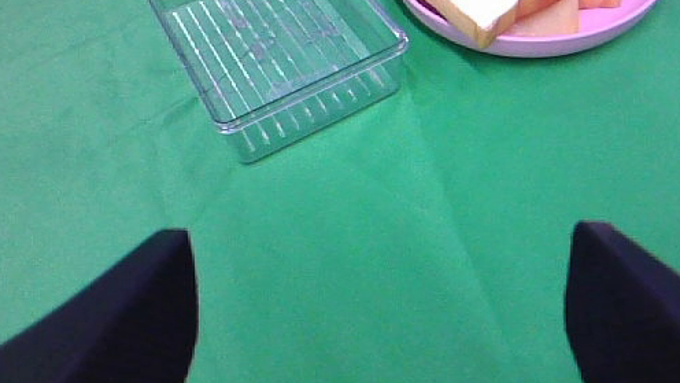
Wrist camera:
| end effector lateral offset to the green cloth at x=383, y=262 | right: 0.006 meters |
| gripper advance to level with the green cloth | 0.226 meters |
